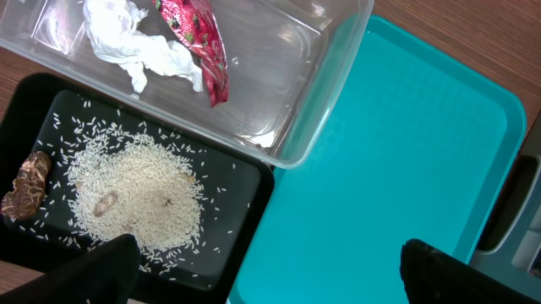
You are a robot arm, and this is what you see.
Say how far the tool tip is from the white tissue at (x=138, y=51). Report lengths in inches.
About 10.4 in from the white tissue at (x=138, y=51).
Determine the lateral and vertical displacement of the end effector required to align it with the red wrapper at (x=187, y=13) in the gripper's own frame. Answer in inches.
The alignment correction needed for the red wrapper at (x=187, y=13) in gripper coordinates is 3.5 in to the left and 3.0 in up.
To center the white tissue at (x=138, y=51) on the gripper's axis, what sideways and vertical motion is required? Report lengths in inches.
Go 5.3 in to the left and 1.7 in up.
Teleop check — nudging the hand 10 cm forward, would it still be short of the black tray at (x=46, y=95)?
yes
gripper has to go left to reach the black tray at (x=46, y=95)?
yes
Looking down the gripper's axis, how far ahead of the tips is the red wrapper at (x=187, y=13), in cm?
24.5 cm.
